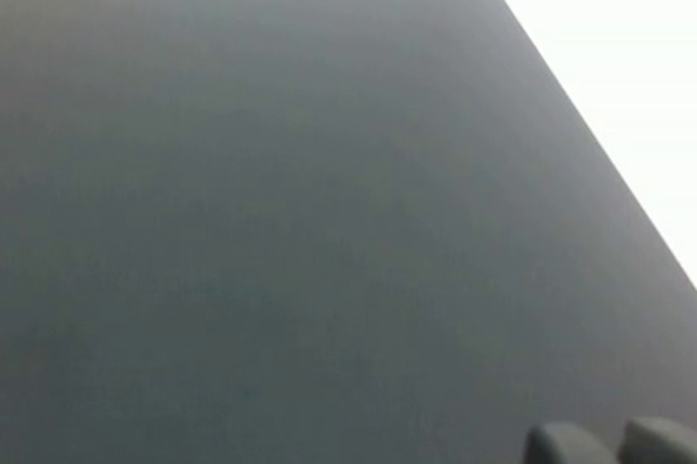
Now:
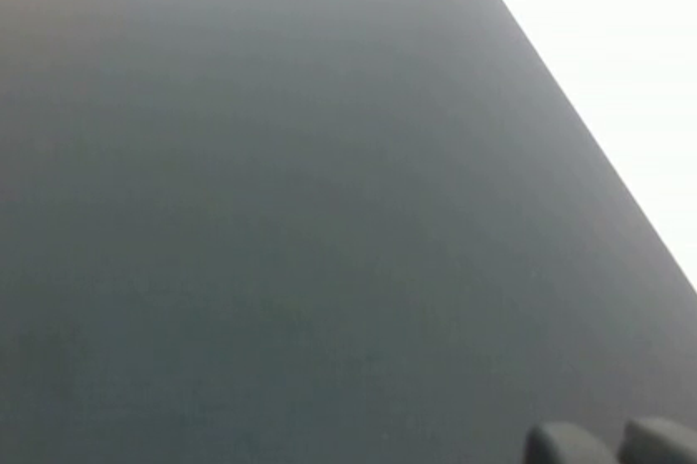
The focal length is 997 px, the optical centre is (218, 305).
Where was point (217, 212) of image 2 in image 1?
[216, 210]
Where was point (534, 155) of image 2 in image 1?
[535, 153]
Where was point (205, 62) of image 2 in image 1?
[204, 60]
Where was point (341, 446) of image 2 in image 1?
[341, 446]
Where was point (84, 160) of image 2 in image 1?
[82, 159]
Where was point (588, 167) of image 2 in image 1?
[588, 165]
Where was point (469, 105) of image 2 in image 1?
[470, 103]
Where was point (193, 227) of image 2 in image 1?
[192, 225]
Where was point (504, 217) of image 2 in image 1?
[505, 215]
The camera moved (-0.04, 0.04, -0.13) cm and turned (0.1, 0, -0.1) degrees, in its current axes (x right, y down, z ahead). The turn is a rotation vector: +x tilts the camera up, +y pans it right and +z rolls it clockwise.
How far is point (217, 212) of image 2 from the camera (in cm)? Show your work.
Same point in image 1: (216, 210)
Lens distortion: small
With the camera's turn undone = (216, 210) rotated by (-0.1, 0, 0.1) degrees = (216, 212)
Disparity in x = 216 - 217 = -1 px, too small to triangulate
Depth: about 39.6 cm
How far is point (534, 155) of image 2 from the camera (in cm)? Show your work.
Same point in image 1: (535, 153)
Lens distortion: small
With the camera's turn undone = (535, 153) rotated by (-0.1, 0, 0.1) degrees = (535, 155)
Disparity in x = 535 - 534 = 1 px, too small to triangulate
Depth: about 47.3 cm
